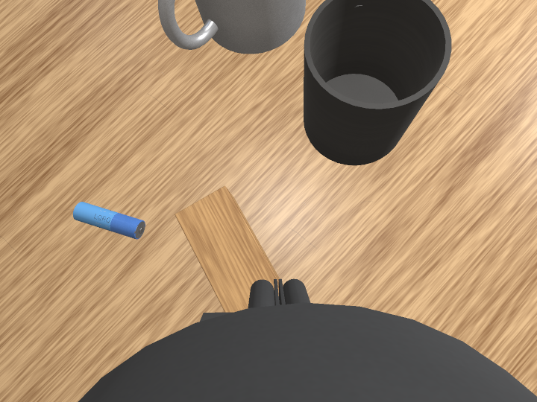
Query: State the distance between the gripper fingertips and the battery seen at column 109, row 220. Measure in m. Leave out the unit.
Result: 0.170
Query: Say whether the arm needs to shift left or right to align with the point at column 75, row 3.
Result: left
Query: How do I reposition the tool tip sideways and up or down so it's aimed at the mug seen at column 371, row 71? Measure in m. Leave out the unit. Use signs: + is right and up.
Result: 0.074, 0.122
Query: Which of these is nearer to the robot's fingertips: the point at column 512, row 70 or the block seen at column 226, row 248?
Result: block seen at column 226, row 248
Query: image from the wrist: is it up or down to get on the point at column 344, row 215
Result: up
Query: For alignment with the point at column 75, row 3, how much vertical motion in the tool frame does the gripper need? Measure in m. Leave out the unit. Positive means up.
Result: 0.193
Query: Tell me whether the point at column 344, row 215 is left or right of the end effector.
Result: right
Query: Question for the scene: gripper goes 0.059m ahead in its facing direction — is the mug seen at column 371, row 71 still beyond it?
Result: yes
